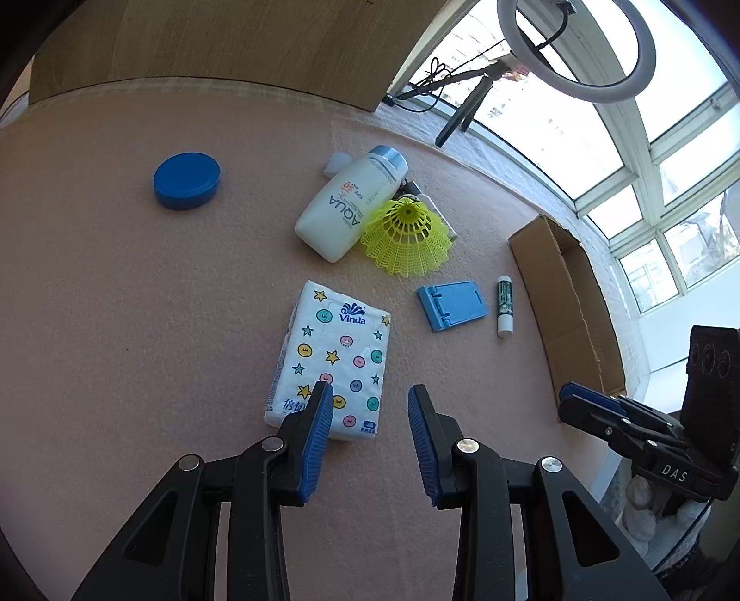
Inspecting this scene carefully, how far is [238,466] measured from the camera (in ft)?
0.203

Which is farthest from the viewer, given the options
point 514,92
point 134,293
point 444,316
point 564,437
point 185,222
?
point 514,92

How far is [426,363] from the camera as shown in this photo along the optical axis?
0.202 metres

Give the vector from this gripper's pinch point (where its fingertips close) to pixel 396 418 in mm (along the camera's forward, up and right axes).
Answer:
(42, -32, 15)

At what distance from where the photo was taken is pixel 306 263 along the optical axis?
7.11 inches

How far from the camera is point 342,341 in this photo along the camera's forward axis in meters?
0.141

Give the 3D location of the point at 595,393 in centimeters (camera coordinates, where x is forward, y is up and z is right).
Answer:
(14.1, -5.2, 14.7)

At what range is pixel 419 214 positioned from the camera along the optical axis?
193 mm

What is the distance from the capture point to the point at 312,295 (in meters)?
0.143

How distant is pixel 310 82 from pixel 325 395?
34.8 cm

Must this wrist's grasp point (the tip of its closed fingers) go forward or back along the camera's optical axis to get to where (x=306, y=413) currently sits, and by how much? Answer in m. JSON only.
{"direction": "back", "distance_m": 0.040}

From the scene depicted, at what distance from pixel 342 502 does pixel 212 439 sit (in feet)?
0.259

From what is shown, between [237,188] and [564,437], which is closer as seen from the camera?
[237,188]

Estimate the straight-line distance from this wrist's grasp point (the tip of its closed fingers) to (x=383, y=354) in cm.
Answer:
2.4

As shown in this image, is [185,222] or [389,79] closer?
[185,222]

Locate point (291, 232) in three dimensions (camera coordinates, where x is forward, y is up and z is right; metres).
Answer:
(0.183, 0.055, -0.055)

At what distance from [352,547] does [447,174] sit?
40.7cm

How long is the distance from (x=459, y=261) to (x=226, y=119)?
0.867ft

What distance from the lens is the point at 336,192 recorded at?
7.20 inches

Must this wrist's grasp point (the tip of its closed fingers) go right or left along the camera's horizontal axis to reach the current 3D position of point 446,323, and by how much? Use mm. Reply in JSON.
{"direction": "right", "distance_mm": 58}

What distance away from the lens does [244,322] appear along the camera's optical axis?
5.74 inches

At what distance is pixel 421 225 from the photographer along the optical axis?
7.88 inches

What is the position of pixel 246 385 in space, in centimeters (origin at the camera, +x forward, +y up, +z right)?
(13.4, -3.7, -6.5)

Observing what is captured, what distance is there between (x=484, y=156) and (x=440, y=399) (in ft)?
1.708

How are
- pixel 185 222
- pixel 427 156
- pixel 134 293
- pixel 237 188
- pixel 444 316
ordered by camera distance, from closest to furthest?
pixel 134 293, pixel 185 222, pixel 237 188, pixel 444 316, pixel 427 156

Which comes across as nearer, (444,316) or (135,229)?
(135,229)

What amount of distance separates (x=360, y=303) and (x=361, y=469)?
0.096 meters
